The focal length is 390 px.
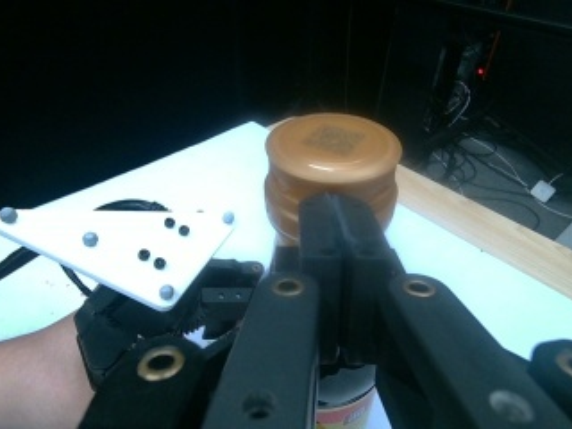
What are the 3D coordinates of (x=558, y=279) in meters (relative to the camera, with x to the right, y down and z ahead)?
(0.290, 0.069, 0.400)

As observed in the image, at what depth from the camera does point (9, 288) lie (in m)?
0.377

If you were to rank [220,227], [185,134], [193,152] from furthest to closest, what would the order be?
[185,134]
[193,152]
[220,227]

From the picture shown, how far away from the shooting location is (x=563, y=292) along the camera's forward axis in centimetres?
38.8

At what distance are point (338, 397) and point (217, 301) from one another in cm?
8.6

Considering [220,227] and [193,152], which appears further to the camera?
[193,152]

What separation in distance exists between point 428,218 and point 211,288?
0.337m

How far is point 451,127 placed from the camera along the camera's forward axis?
5.847 feet

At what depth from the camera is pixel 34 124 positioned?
2.727 ft

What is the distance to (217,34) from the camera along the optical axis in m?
1.022

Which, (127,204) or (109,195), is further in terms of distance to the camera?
(109,195)

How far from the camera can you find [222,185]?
50.2 centimetres

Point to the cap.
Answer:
(333, 156)

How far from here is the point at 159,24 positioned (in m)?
0.909

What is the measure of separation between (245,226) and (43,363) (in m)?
0.262

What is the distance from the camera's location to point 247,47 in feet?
3.661

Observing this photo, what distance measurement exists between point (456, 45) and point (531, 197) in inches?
28.11

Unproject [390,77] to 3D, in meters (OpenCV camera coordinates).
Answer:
(0.358, -0.467, 1.313)
